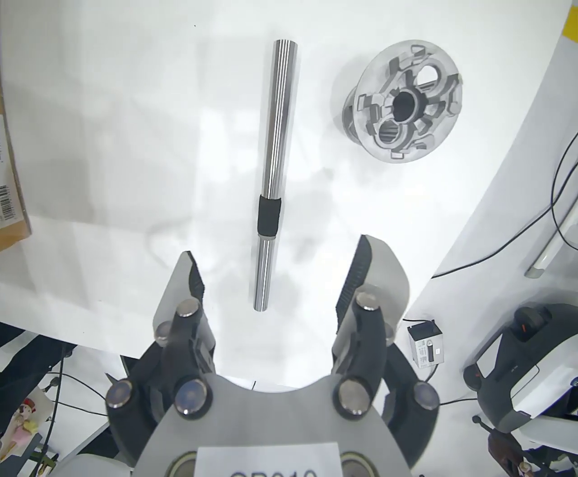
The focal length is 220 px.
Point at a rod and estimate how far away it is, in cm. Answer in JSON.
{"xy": [273, 176], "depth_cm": 17.4}
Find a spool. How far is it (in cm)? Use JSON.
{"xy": [403, 118], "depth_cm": 11.5}
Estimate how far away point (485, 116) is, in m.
0.158
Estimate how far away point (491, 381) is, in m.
0.956
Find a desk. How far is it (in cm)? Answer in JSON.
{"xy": [113, 112], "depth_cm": 16.6}
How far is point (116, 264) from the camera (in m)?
0.232
